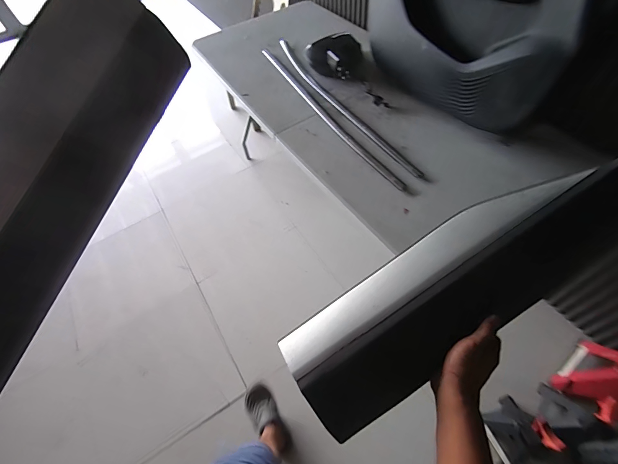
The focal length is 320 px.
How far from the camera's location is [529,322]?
1.305 m

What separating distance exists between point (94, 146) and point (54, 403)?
1547mm

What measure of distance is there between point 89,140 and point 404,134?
3.154ft

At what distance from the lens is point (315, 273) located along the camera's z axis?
1612 millimetres

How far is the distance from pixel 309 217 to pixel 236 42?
940 mm

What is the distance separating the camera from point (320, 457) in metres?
1.258

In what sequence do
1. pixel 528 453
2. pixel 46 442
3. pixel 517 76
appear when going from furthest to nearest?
1. pixel 46 442
2. pixel 528 453
3. pixel 517 76

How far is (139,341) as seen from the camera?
1.655m

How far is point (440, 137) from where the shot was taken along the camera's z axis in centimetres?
107.7

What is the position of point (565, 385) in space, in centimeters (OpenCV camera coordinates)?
(99.0, 59.0, 121.9)

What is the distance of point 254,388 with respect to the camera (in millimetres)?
1252

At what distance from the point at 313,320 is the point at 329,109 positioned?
929 millimetres

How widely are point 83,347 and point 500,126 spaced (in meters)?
1.950

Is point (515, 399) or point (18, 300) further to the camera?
point (515, 399)

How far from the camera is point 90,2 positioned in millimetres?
360

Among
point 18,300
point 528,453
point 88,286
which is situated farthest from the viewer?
point 88,286

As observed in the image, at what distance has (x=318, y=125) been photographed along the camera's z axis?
116.8 centimetres

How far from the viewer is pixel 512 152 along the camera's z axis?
3.150 feet

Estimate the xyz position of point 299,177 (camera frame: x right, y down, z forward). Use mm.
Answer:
(-52, -313, 1813)

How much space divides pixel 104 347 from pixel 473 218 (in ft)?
5.763

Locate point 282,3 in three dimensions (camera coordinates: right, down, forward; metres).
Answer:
(-0.170, -1.461, 2.026)

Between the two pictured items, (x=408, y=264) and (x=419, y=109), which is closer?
(x=408, y=264)

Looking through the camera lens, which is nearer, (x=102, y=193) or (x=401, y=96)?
(x=102, y=193)
